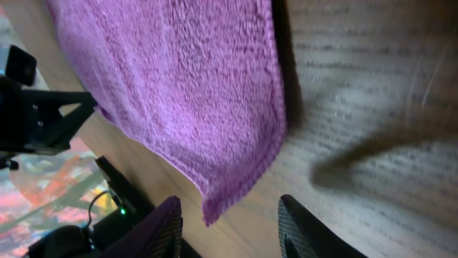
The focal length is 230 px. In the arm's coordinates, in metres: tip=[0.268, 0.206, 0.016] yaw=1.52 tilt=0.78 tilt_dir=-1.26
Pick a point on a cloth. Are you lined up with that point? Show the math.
Cloth: at (174, 60)
Going straight down, the gripper lands at: (235, 205)
Error right in the picture ≈ -0.066 m
Error up in the picture ≈ 0.038 m
Picture right, in the arm's axes = (cos(yaw), sin(yaw)) = (cos(1.52), sin(1.52)) = (0.051, 0.999)
Picture up, in the arm's axes = (-sin(yaw), cos(yaw)) = (-0.999, 0.051)
Move = error right × picture right + error up × picture up = -0.066 × (0.051, 0.999) + 0.038 × (-0.999, 0.051) = (-0.041, -0.064) m
Goal = tip + move = (0.268, 0.206) + (-0.041, -0.064) = (0.227, 0.142) m
Length of the move = √((-0.041)² + (-0.064)²) = 0.076 m
Lined up (within 0.02 m)? 0.076 ≥ 0.02, so no
